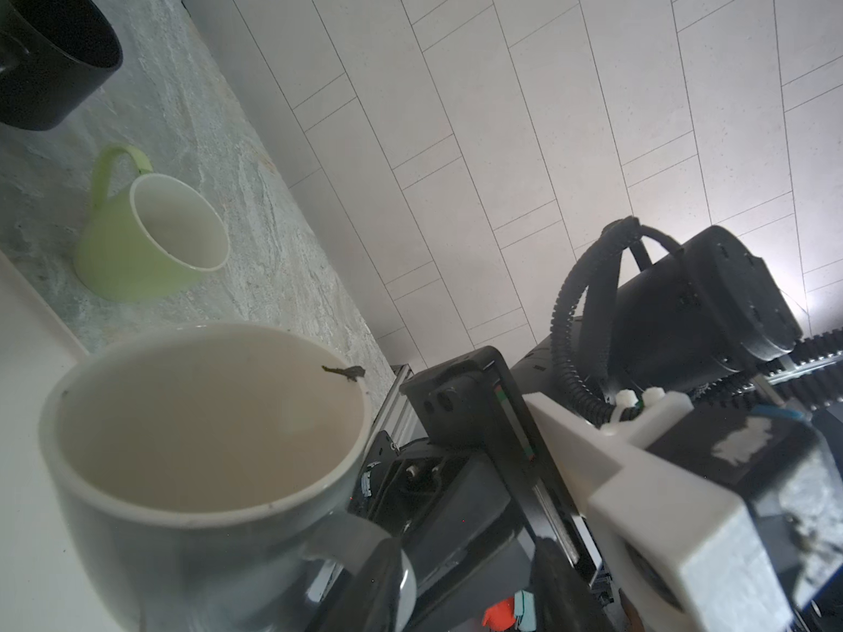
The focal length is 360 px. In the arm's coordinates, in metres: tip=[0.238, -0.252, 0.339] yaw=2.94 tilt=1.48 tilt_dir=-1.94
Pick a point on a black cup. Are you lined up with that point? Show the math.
Black cup: pixel (47, 52)
Where the gripper would land if lowered vertically: (463, 558)
Gap right in the image ≈ -0.230 m
Gap up in the image ≈ 0.301 m
Image right, in the arm's axes = (cos(yaw), sin(yaw)) = (cos(2.94), sin(2.94)) = (-0.980, 0.200)
Image up, in the arm's axes = (-sin(yaw), cos(yaw)) = (-0.200, -0.980)
Move = gap right · image right + gap up · image up = -0.230 · (-0.980, 0.200) + 0.301 · (-0.200, -0.980) = (0.165, -0.341) m
New position = tip + move = (0.238, -0.252) + (0.165, -0.341) = (0.403, -0.593) m
Length of the move = √(0.165² + (-0.341)²) = 0.379 m
Lined up (within 0.02 m)? 0.379 ≥ 0.02, so no
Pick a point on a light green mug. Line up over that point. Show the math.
Light green mug: pixel (163, 261)
Where the gripper would land if lowered vertically: (463, 558)
Gap right in the image ≈ -0.088 m
Gap up in the image ≈ 0.234 m
Image right, in the arm's axes = (cos(yaw), sin(yaw)) = (cos(2.94), sin(2.94)) = (-0.980, 0.200)
Image up, in the arm's axes = (-sin(yaw), cos(yaw)) = (-0.200, -0.980)
Move = gap right · image right + gap up · image up = -0.088 · (-0.980, 0.200) + 0.234 · (-0.200, -0.980) = (0.039, -0.247) m
New position = tip + move = (0.238, -0.252) + (0.039, -0.247) = (0.277, -0.499) m
Length of the move = √(0.039² + (-0.247)²) = 0.250 m
Lined up already (within 0.02 m)? 0.250 ≥ 0.02, so no
